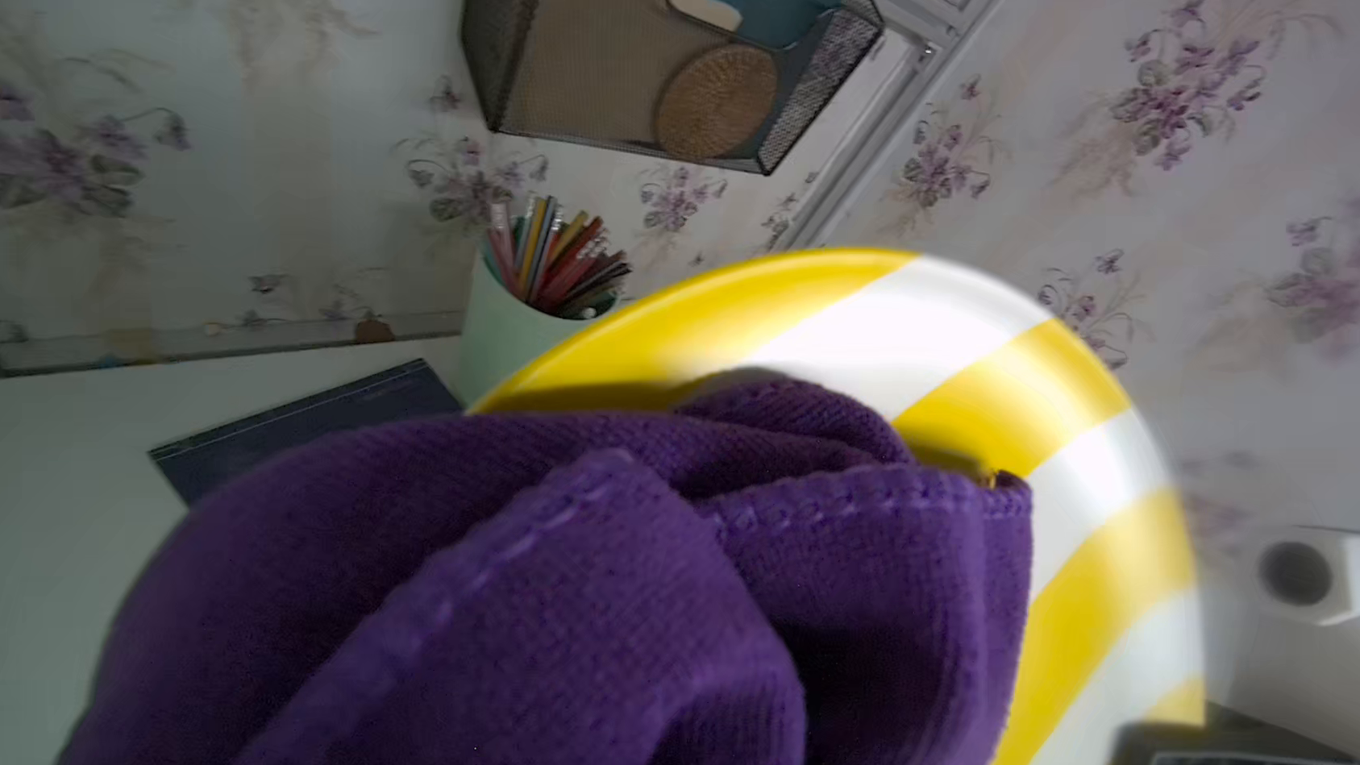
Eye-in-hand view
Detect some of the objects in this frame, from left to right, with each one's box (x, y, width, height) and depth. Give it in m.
- dark blue notebook: [149, 360, 313, 145], 0.370 m
- round woven coaster: [655, 44, 121, 116], 0.404 m

